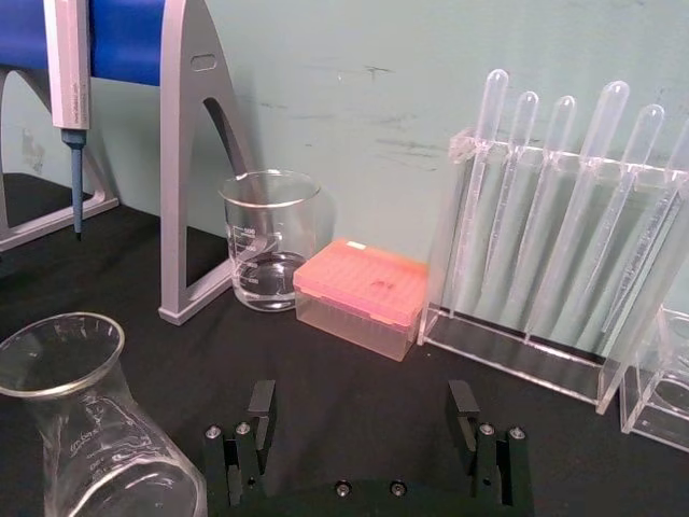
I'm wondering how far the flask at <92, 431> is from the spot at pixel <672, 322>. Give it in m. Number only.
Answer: 0.387
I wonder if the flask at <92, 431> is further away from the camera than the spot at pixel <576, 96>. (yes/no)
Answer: No
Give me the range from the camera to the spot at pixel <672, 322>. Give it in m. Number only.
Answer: 0.323
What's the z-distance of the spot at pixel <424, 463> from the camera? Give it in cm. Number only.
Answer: 28.4
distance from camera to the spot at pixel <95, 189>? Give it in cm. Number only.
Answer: 61.2
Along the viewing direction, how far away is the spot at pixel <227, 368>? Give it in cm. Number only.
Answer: 35.4
